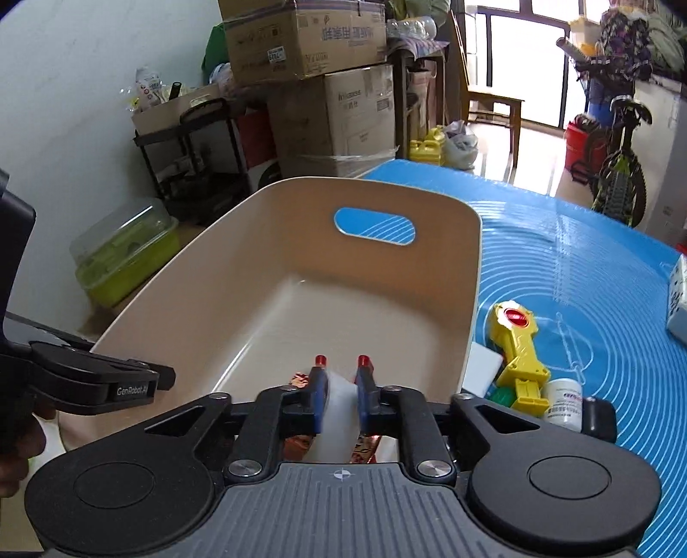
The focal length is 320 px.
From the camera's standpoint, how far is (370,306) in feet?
1.042

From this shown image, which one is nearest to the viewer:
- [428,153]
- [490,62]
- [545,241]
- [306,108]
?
[545,241]

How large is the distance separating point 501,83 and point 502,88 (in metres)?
0.051

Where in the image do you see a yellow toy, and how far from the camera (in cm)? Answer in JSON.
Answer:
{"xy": [520, 352], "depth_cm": 22.2}

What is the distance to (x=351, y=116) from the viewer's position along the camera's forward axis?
828mm

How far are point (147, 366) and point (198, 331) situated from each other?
0.061 m

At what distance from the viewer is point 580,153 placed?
4.404ft

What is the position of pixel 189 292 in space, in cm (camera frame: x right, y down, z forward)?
(-12.1, -0.7, 22.9)

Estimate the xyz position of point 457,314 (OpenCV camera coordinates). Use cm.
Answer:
(9.8, 1.1, 26.8)

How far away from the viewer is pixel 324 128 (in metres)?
0.806

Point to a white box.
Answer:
(679, 301)

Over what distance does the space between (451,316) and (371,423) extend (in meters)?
0.206

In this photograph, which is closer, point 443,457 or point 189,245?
point 443,457

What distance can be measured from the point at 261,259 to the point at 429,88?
1551 millimetres

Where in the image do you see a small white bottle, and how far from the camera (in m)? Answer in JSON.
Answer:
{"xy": [565, 404], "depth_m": 0.184}

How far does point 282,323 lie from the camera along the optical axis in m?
0.315

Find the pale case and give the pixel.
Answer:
(339,412)

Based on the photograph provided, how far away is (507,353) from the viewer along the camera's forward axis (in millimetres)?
233

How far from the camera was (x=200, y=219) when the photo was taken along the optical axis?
93.3cm

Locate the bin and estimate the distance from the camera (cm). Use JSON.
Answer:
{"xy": [430, 279], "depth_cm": 28.8}

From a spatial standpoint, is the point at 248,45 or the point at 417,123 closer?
the point at 248,45

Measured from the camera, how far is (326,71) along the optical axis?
2.241ft

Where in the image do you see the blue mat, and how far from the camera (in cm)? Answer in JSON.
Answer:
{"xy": [580, 279], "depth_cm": 31.5}
